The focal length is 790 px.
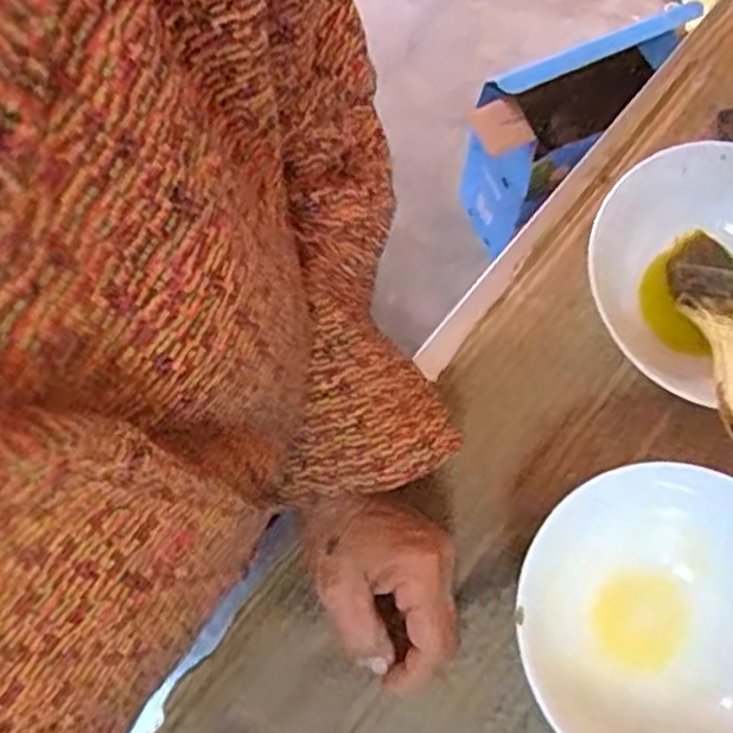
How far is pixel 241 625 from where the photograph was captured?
441 mm

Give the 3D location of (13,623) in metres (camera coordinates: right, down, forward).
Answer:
(-0.093, 0.067, 0.213)

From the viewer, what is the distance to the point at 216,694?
43.3 cm

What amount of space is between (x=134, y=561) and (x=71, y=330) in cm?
8.7

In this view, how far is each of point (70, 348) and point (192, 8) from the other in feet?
0.368

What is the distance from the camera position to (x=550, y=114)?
1.093 meters

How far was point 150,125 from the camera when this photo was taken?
19.0 centimetres

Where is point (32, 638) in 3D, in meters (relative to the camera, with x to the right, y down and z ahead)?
(-0.092, 0.075, 0.223)

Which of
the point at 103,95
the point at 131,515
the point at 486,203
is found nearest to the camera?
the point at 103,95

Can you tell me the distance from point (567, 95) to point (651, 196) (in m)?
0.678

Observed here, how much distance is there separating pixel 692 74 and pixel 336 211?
31.2 centimetres

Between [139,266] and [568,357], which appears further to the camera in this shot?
[568,357]

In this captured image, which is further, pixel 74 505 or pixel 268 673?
pixel 268 673

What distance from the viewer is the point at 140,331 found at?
20.0 cm

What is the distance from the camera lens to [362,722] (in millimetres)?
431

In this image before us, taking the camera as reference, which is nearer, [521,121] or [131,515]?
[131,515]

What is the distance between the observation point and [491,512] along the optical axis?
463 mm

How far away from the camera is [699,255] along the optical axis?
0.468 m

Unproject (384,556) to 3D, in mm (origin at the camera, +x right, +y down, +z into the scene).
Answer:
(9, 93, 390)

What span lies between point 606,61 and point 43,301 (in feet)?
3.335

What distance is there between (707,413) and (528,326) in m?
0.118

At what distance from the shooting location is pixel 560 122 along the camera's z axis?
3.582 ft

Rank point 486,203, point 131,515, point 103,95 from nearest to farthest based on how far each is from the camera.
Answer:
point 103,95 → point 131,515 → point 486,203
